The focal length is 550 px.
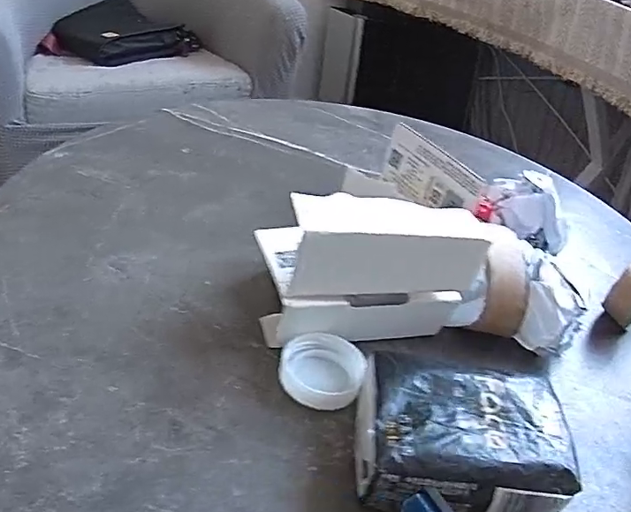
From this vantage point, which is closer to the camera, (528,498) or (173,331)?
(528,498)

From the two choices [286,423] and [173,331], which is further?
[173,331]

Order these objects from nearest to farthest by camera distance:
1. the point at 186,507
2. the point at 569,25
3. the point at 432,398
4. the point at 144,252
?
1. the point at 186,507
2. the point at 432,398
3. the point at 144,252
4. the point at 569,25

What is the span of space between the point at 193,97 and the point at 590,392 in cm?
101.5

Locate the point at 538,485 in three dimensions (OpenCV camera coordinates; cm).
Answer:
(7.3, 6.6, 14.8)

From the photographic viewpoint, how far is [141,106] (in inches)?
40.73

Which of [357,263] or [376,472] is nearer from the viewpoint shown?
[376,472]

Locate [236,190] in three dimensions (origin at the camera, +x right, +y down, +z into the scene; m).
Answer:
(-0.045, -0.039, 0.316)

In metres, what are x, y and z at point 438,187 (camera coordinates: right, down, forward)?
(0.067, -0.037, 0.285)

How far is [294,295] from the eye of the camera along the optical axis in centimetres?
18.8

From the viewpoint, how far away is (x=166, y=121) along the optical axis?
0.40 metres

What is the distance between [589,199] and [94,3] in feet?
4.41

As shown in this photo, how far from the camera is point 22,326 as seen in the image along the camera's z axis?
191 millimetres

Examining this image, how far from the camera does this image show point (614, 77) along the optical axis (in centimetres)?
84.9

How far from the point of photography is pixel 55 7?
121.8 cm

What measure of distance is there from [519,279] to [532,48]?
3.272 ft

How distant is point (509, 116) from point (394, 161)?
154.5 centimetres

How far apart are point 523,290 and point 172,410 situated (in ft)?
0.49

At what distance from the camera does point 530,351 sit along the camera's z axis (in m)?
0.24

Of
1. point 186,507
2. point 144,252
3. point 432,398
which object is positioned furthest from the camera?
point 144,252

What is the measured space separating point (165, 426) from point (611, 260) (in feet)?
1.04

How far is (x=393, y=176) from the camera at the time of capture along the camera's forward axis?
1.033ft

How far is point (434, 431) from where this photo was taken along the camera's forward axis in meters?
0.16
